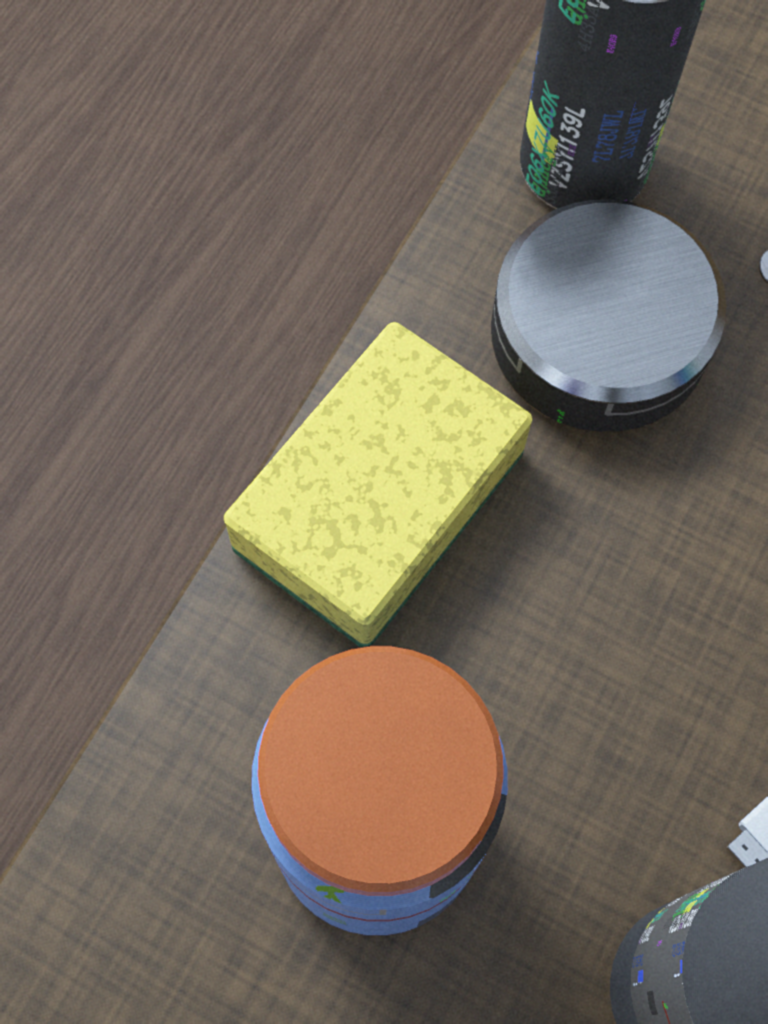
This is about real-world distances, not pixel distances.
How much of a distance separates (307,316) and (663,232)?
2.527 feet

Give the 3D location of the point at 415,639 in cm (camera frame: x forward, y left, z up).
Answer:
(51.3, -1.1, -4.6)

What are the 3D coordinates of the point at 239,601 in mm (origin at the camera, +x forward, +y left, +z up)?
(517, 52, -32)

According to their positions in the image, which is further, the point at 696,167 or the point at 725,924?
the point at 696,167

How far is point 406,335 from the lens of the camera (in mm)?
517

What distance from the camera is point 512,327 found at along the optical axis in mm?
520

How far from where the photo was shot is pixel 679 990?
368 millimetres

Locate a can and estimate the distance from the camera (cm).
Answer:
(606,315), 52.0 cm

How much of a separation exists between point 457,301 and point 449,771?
0.791 ft

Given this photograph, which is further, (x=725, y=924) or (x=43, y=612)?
(x=43, y=612)

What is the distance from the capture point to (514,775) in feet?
1.629

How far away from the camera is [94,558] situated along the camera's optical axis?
1.198 meters

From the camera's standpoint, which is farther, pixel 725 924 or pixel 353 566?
pixel 353 566

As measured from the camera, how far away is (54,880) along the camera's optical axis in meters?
0.482

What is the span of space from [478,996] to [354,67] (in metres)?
1.080

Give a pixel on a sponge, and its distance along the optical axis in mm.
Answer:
(378, 483), 497 mm

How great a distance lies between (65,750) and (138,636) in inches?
4.26

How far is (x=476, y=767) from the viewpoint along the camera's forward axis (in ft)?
1.228

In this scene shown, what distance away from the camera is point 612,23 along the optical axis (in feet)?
1.525
